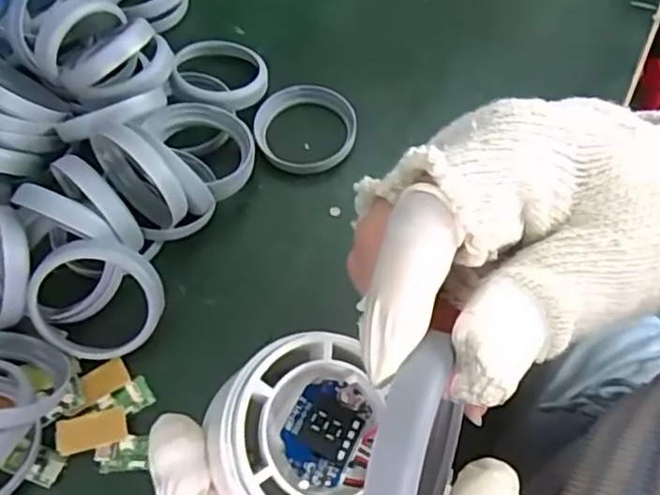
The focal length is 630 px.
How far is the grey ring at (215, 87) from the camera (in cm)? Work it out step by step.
Edge pixels: (171, 76), (269, 76)
Physical size ≈ 5.9 cm
Apparent size = 269 − 171 = 98 px
Depth = focal length × physical size / apparent size = 630 × 5.9 / 98 = 37.9 cm
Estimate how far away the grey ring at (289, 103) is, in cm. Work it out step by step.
Edge pixels: (252, 128), (357, 128)
Physical size ≈ 6.2 cm
Apparent size = 357 − 252 = 105 px
Depth = focal length × physical size / apparent size = 630 × 6.2 / 105 = 37.2 cm
